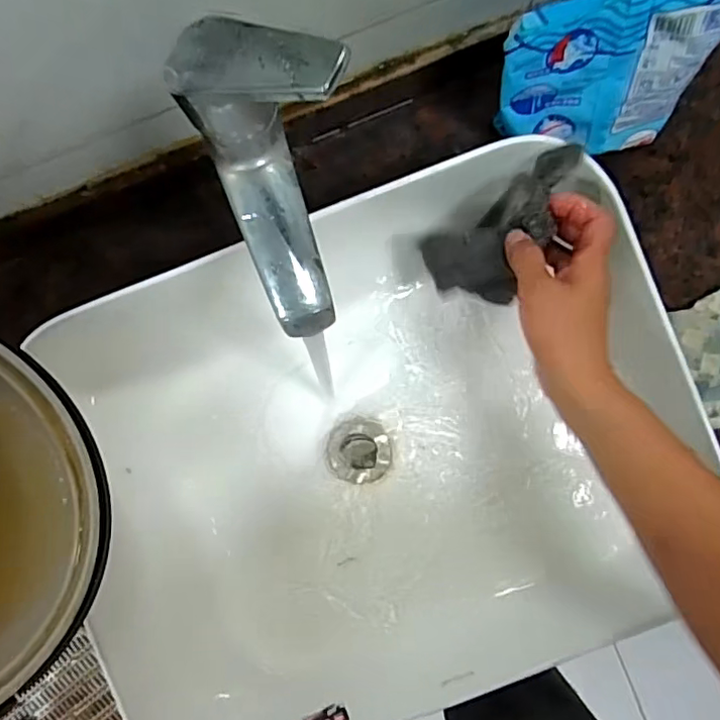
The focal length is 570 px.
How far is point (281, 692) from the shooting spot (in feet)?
1.513

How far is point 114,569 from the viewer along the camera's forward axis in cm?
45.8

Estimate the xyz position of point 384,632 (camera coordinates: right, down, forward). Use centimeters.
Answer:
(2.1, 24.7, 49.7)

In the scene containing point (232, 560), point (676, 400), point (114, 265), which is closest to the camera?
point (676, 400)

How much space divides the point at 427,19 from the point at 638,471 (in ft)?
1.428

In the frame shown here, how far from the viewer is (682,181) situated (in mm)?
605

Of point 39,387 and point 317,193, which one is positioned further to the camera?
point 317,193

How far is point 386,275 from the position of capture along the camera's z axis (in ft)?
1.740

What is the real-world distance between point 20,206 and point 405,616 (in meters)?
0.507

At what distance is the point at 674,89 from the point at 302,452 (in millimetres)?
433

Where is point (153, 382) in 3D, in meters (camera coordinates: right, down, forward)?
(-0.188, 0.021, 0.504)

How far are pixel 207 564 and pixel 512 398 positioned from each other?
0.316m

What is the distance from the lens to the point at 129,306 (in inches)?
19.45

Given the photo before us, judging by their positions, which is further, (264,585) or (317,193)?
(317,193)

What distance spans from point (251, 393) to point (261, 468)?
2.77 inches

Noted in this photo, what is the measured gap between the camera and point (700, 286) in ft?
1.928

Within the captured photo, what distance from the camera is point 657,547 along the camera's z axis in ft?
1.194

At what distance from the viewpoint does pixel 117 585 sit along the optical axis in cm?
45.1

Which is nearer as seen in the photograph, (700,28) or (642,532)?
(642,532)

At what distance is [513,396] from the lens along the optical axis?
0.537 m

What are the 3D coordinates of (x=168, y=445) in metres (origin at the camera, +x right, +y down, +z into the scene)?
(-0.176, 0.079, 0.503)

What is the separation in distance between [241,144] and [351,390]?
0.265 meters

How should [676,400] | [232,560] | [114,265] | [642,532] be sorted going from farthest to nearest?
[114,265], [232,560], [676,400], [642,532]
